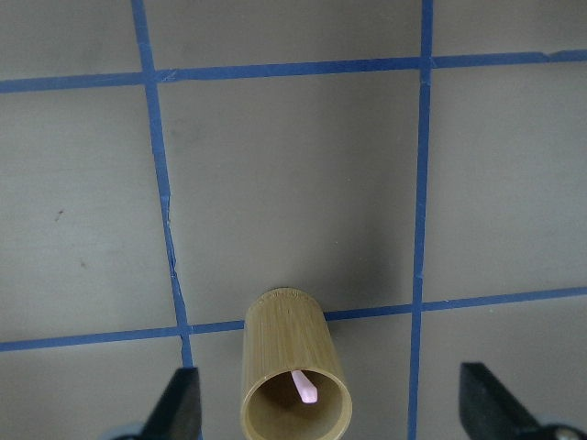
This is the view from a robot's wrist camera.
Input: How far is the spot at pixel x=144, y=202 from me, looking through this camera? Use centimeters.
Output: About 38.3 cm
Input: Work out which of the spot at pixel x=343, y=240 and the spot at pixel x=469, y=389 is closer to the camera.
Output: The spot at pixel x=469, y=389
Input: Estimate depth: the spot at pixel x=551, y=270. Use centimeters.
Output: About 44.1 cm
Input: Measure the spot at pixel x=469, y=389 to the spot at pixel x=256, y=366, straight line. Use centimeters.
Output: About 20.5 cm
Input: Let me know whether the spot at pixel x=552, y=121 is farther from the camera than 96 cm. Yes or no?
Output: No
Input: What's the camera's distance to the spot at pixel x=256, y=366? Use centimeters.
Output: About 31.6 cm
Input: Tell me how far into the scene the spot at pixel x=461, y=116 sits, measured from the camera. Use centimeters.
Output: About 38.7 cm
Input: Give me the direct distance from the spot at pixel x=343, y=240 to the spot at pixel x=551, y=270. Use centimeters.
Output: About 22.4 cm
